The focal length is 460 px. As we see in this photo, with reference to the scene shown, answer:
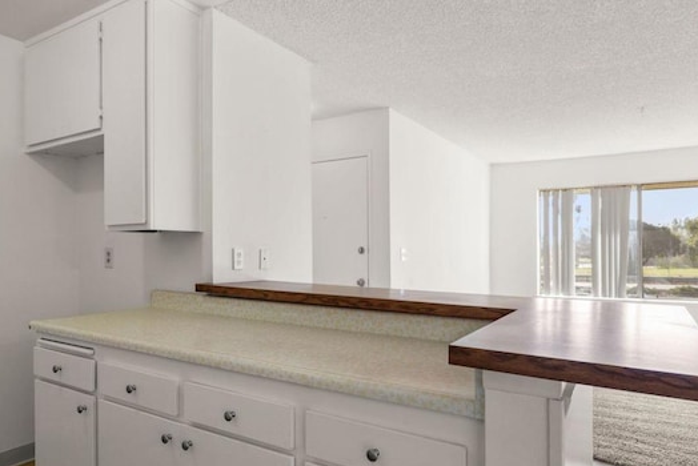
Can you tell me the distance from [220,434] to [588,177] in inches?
232

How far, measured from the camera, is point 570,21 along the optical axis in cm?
236

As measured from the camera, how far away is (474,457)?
39.5 inches

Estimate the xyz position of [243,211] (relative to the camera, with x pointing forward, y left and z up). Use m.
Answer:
(2.39, 0.55, 0.11)

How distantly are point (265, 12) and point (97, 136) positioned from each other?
3.37 feet

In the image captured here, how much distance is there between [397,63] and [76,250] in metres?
2.31

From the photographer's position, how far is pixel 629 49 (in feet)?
8.87

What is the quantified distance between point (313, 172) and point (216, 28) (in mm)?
1862

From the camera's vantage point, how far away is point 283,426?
124 centimetres

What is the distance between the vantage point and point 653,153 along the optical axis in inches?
222

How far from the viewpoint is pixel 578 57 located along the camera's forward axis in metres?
2.81

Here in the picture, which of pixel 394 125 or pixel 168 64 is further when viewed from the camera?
pixel 394 125

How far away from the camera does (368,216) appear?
3.75 m

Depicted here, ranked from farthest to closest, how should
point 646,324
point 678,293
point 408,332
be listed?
point 678,293
point 408,332
point 646,324

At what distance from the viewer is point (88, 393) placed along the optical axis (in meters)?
1.73

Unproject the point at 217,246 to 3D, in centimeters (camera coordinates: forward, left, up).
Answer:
(225, 65, -7)

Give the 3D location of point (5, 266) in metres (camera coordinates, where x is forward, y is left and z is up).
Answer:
(2.49, 1.89, -0.19)

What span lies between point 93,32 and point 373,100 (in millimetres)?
1937

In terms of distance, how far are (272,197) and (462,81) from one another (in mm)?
1591

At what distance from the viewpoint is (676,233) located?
5.62 metres

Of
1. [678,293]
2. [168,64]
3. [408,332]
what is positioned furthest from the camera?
[678,293]

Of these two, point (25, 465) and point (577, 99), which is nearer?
point (25, 465)

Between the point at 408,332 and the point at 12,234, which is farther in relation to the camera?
the point at 12,234
